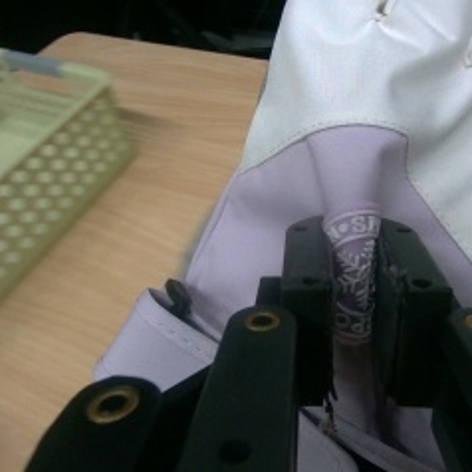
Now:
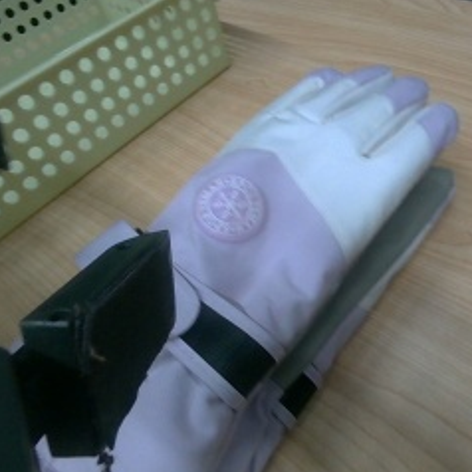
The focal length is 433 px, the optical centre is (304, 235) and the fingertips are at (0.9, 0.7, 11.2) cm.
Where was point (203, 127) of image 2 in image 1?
[122, 220]
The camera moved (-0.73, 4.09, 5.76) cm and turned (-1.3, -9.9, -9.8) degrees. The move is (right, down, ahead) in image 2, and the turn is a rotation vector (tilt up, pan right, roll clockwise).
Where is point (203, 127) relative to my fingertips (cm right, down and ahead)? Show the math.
Same point in image 1: (122, 220)
Lens distortion: small
Corrected for the turn = (122, 220) rotated by (1.3, 9.9, 9.8) degrees = (210, 188)
Shift in y = 188 - 127 = 61 px
Pixels from centre = 188 - 235 = -47 px
Depth = (focal length * move down - pixels from centre * move ahead) / shift = (433 * 4.09 - (-47) * 5.76) / 61 = (1770.97 - (-270.72)) / 61 = 2041.69 / 61 = 33.5 cm
Right of the camera = (x - centre x) * depth / focal length = (203 - 304) * 33.5 / 433 = -7.8 cm
Down from the camera = (y - centre y) * depth / focal length = (127 - 235) * 33.5 / 433 = -8.4 cm
From the fingertips = (right, down, depth) - fingertips = (-7.8, -8.4, 33.5) - (0.9, 0.7, 11.2) = (-8.7, -9.1, 22.3) cm
Between the fingers? no
